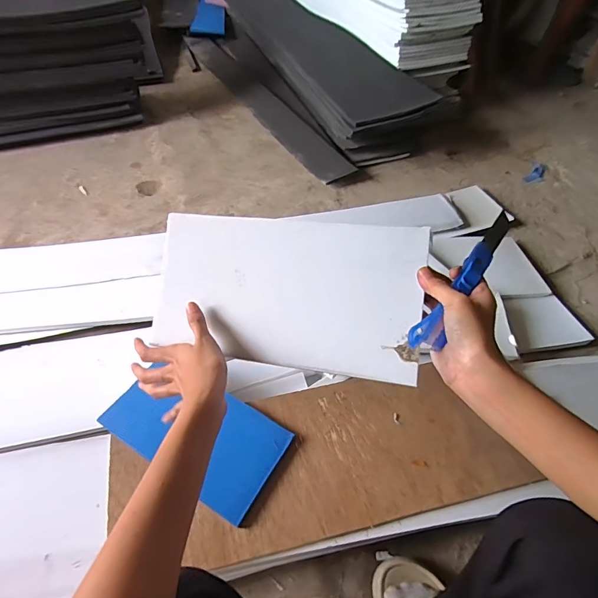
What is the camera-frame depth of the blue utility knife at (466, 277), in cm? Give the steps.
Opposite edges: (509, 224), (412, 349)
Physical size across the line of sight ≈ 15.0 cm
Size in pixels = sqrt((509 - 412)^2 + (349 - 224)^2) = 158 px
Focal length ≈ 400 px
Depth = focal length * physical size / size in pixels = 400 * 15.0 / 158 = 38.0 cm
